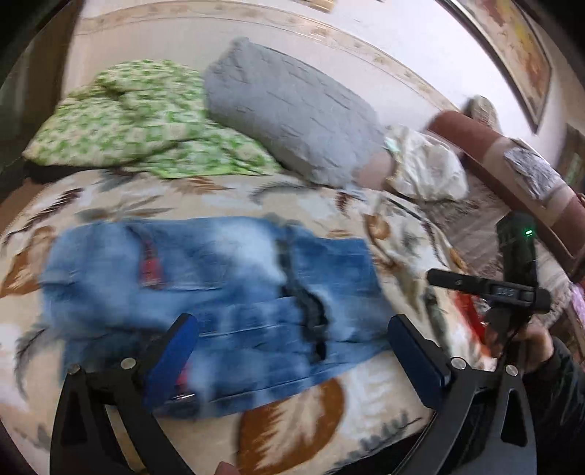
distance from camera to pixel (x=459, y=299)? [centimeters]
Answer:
42.0
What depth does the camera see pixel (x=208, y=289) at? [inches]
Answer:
7.8
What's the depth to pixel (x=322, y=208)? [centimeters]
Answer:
51.0
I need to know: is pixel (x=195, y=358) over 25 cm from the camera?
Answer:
no
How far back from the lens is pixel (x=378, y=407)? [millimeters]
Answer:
204
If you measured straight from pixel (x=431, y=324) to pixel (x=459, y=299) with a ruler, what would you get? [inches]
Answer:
7.2
